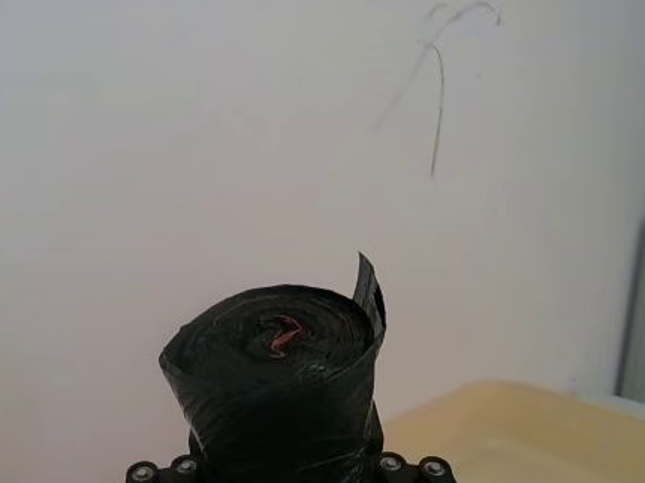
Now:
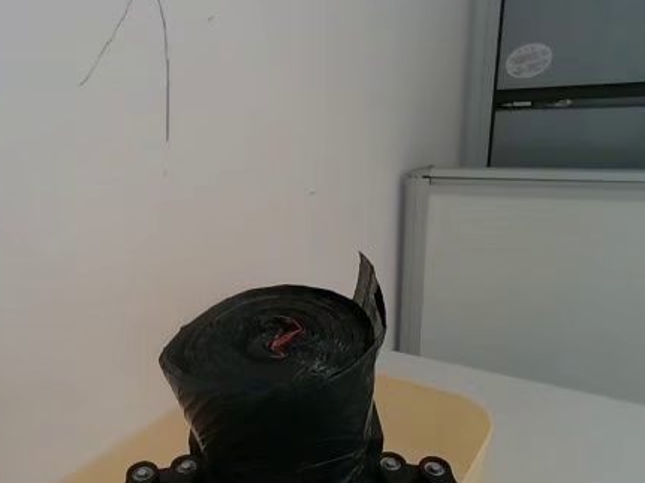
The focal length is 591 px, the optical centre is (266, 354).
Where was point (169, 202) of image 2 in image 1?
[425, 229]
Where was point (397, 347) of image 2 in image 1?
[618, 392]
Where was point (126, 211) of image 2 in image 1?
[390, 234]
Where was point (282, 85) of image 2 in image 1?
[534, 131]
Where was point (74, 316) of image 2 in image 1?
hidden
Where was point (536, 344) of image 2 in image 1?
out of view
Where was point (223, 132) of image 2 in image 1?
[478, 171]
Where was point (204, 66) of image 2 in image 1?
[469, 114]
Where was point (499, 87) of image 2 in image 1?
out of view
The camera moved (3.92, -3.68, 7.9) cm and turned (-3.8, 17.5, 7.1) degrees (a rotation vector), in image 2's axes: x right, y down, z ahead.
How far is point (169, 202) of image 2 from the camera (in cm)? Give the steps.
Match in image 1: (425, 229)
Lens distortion: small
Corrected for the turn = (425, 229) rotated by (3.8, -17.5, -7.1) degrees = (224, 184)
Parallax in x = 224 − 169 = 55 px
Pixels from centre = 224 − 266 = -42 px
Depth = (focal length × move right − pixels from centre × move ahead) ÷ parallax = (591 × 3.92 − (-42) × 7.9) ÷ 55 = (2316.72 − (-331.8)) ÷ 55 = 2648.52 ÷ 55 = 48.2 cm
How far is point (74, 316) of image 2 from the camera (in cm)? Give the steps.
Match in image 1: hidden, so can't triangulate
Depth ≈ 42.5 cm
